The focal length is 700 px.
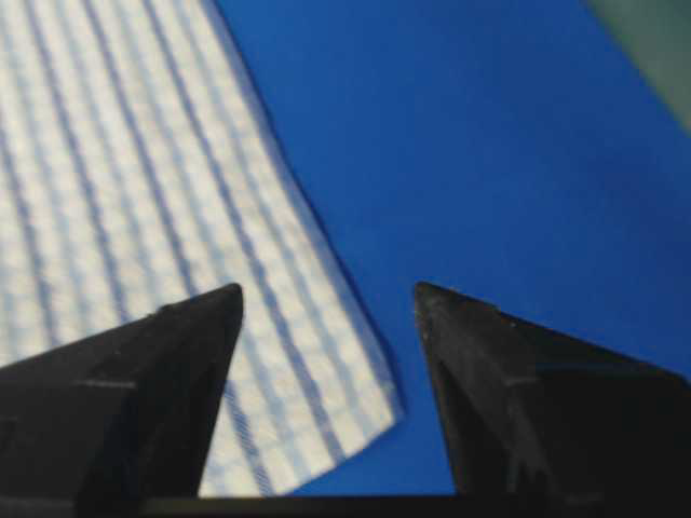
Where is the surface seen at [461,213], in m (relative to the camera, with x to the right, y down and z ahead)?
(0.052, -0.024, 0.303)

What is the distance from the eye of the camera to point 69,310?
0.911 ft

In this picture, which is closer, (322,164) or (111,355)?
(111,355)

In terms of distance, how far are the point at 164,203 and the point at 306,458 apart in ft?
0.407

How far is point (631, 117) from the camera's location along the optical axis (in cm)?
33.2

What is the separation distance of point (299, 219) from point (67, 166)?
0.345 feet

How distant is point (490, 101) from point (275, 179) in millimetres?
111

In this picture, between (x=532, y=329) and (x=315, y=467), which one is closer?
(x=532, y=329)

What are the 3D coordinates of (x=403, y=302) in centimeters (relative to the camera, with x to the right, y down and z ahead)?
(2.5, 1.4, 28.2)

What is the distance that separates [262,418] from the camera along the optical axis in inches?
10.29

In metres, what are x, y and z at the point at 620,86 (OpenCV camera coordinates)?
(0.136, -0.089, 0.342)

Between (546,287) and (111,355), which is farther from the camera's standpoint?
(546,287)

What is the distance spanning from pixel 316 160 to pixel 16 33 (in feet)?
0.546

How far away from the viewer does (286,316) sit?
279mm

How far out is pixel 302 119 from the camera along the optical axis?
32.5 cm

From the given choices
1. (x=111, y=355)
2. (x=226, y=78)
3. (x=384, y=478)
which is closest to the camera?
(x=111, y=355)

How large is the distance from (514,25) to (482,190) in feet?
0.352

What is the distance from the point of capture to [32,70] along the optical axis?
333 millimetres

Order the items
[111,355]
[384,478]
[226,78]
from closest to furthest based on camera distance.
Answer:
[111,355]
[384,478]
[226,78]

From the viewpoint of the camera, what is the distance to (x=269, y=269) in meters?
0.288

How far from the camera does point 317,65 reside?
34.3 cm

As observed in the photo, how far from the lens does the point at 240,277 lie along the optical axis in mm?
285

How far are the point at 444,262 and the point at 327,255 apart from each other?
0.159ft
